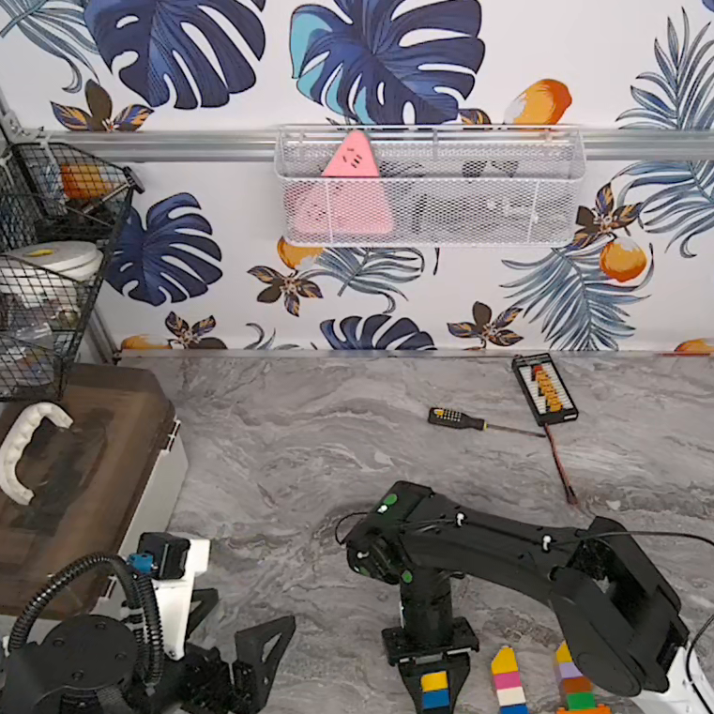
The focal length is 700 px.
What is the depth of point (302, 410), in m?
1.157
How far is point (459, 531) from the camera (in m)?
0.657
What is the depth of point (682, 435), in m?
1.129
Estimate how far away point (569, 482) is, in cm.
106.4
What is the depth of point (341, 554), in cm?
98.8
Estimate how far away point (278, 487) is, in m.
1.059
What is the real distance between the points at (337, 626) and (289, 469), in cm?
26.8
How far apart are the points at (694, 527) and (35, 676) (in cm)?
87.6
